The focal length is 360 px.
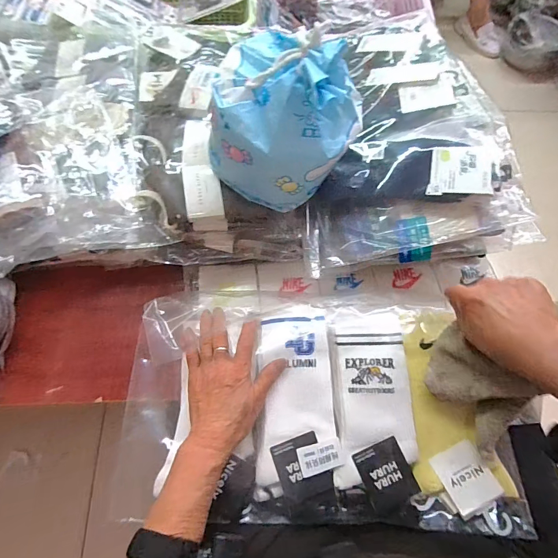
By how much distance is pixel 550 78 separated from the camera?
155.0cm

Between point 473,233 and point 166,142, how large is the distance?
42.3 cm

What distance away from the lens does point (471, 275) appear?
52.4 centimetres

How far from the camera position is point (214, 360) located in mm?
415

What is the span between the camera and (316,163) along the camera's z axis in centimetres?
39.8

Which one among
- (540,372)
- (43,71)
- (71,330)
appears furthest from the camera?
(43,71)

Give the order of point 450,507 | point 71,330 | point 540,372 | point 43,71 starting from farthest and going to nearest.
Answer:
point 43,71
point 71,330
point 450,507
point 540,372

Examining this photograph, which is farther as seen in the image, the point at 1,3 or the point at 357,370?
the point at 1,3

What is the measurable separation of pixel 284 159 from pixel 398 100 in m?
0.25

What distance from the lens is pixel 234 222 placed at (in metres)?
0.48

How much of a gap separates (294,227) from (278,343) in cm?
16.2

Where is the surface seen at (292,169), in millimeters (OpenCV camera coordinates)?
(15, -123, 401)

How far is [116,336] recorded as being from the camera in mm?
497

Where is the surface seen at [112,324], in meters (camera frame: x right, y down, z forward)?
(-0.234, 0.065, 0.503)

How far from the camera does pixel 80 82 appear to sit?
556 millimetres

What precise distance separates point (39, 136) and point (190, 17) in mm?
546

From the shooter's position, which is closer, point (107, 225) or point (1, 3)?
point (107, 225)

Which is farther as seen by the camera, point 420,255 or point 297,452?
point 420,255

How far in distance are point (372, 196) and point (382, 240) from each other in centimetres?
6.5

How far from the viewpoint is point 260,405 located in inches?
15.74

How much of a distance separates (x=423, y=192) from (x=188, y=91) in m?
0.35

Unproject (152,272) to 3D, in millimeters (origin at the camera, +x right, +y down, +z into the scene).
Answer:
(-182, -9, 514)

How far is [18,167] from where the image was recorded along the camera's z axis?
45.9 centimetres
